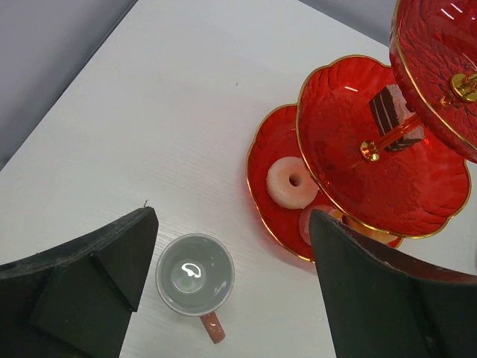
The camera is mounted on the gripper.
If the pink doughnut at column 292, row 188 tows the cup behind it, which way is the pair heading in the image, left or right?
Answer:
right
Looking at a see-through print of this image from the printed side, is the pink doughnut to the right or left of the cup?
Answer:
right
